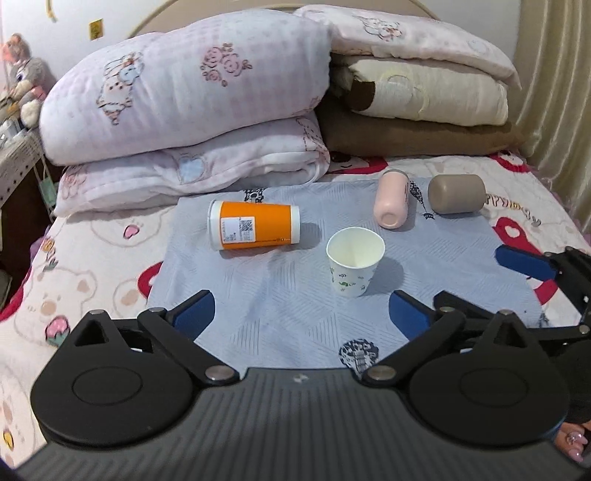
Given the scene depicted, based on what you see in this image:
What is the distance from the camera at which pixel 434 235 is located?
446mm

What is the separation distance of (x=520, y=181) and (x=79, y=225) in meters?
1.16

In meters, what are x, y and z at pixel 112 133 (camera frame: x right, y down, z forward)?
(-0.344, -0.174, 0.398)

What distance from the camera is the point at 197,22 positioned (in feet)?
1.40

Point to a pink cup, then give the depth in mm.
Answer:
[391, 203], 431 mm

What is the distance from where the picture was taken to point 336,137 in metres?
0.61

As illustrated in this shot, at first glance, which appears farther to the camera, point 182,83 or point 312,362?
point 182,83

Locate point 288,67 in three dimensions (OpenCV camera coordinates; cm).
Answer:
(-1.9, -26.7, 40.3)

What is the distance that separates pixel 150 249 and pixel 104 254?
0.11m

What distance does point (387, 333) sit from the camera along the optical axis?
0.33 metres

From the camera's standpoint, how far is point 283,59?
0.39m

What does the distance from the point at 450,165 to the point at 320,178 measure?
35.7cm

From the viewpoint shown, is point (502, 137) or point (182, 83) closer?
point (182, 83)

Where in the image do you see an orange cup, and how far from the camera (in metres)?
(255,229), 0.394 metres

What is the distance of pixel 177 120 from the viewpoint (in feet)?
1.38

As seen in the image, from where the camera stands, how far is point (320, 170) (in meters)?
0.55

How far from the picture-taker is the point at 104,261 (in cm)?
43.3

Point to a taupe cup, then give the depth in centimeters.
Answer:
[456, 193], 44.1 centimeters

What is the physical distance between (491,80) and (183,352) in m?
0.84

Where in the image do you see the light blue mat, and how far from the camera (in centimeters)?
(288, 314), 35.2 centimeters

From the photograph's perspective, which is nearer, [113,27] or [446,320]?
[446,320]
